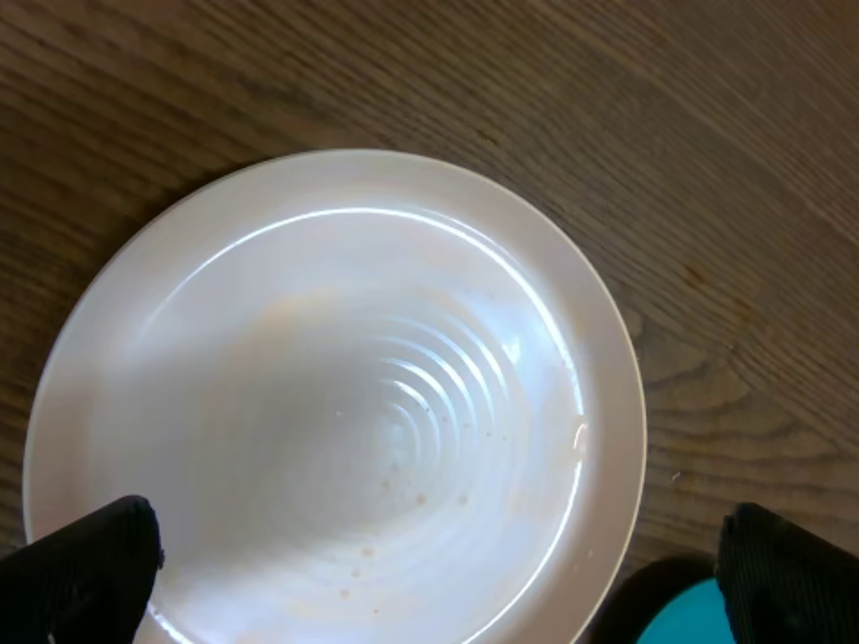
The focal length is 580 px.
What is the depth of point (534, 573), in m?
0.209
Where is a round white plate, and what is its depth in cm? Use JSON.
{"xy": [346, 358], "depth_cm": 19.1}
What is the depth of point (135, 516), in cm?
8.9
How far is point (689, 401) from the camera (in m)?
0.249
